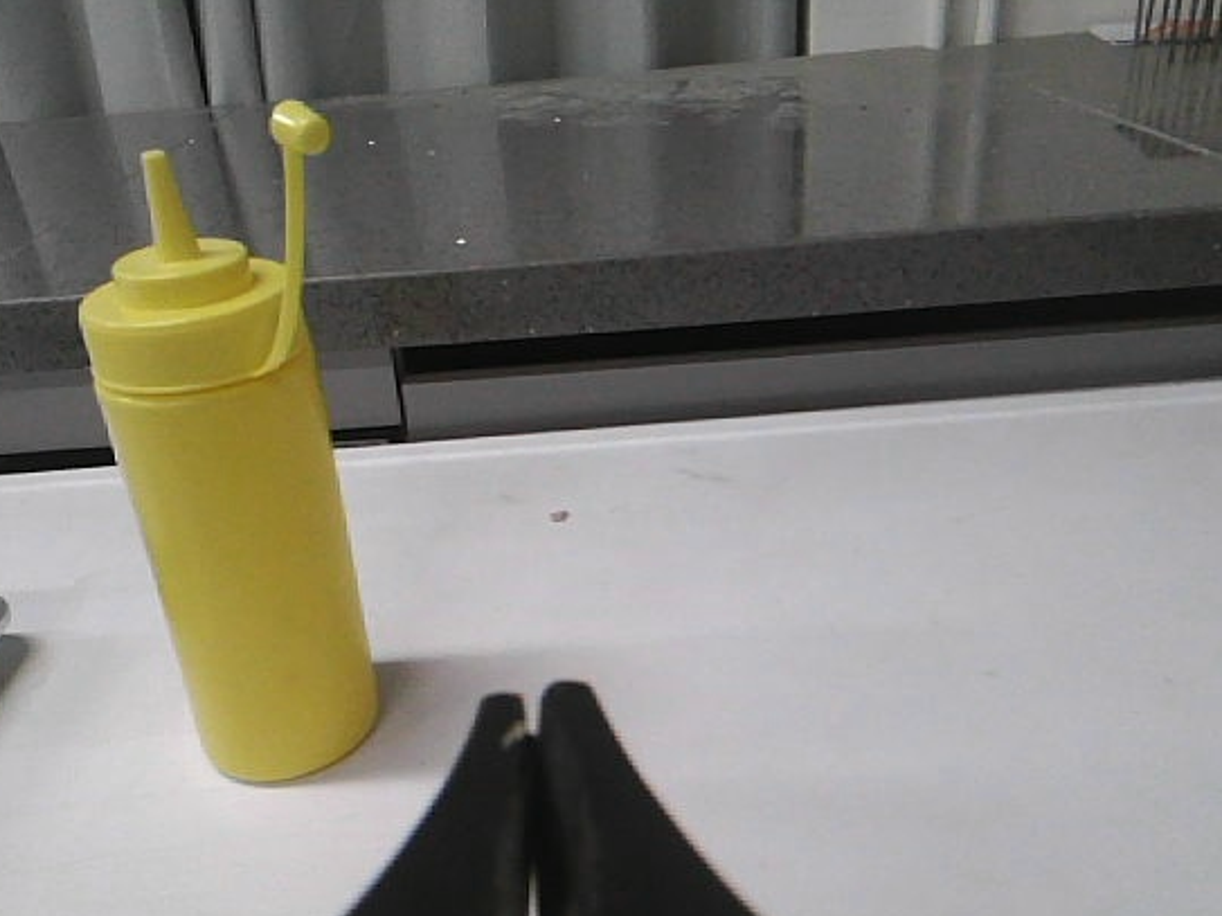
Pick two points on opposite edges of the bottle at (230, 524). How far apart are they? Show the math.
Physical size ≈ 17.8 cm
Edges: (206, 239), (252, 780)
Size in pixels = sqrt((252 - 206)^2 + (780 - 239)^2) = 543 px
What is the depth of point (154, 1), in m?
1.055
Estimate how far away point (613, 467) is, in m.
0.555
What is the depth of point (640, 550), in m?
0.487
